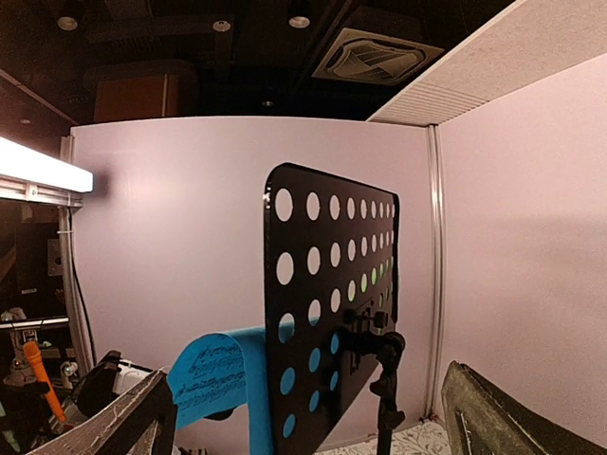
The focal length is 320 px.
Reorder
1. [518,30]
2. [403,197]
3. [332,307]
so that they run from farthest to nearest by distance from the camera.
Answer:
[403,197], [518,30], [332,307]

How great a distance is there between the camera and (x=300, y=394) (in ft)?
0.758

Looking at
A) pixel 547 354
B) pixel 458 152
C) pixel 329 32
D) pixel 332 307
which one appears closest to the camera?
pixel 332 307

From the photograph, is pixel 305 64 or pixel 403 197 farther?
pixel 305 64

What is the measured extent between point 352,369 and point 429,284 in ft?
2.197

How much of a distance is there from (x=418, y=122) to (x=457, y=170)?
189 millimetres

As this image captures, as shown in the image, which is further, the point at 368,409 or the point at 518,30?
the point at 368,409

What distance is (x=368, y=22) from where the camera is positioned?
7.221 feet

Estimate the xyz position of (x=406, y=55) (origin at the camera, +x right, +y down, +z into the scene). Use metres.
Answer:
(0.907, -1.516, 2.510)

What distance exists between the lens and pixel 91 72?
2.321 m

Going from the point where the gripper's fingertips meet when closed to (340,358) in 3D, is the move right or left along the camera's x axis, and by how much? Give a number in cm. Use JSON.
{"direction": "right", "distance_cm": 3.4}

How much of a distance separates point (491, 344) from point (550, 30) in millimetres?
712

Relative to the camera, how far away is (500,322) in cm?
67.2

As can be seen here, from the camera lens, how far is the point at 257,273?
0.801 meters

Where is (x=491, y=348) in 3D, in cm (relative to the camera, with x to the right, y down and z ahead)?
(48.1, 31.6, 69.3)

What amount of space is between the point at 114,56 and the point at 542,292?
10.905ft

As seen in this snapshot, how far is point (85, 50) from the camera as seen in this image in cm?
210.3

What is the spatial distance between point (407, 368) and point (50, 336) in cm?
113.1

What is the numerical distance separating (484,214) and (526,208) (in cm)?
14.5

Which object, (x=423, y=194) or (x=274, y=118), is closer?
(x=274, y=118)

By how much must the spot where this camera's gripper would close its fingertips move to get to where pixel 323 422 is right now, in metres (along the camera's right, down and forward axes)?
(0.017, 0.140, 0.182)

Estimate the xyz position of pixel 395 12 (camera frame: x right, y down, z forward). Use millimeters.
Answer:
(769, -1809, 2263)

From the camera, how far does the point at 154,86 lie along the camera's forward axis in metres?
2.464

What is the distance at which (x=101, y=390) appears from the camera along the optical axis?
45.0 centimetres

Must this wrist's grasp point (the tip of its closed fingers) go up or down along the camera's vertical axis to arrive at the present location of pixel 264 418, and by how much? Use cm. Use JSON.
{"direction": "down", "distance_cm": 7.9}

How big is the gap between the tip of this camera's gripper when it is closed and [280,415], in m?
0.139

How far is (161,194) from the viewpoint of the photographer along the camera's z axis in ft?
2.449
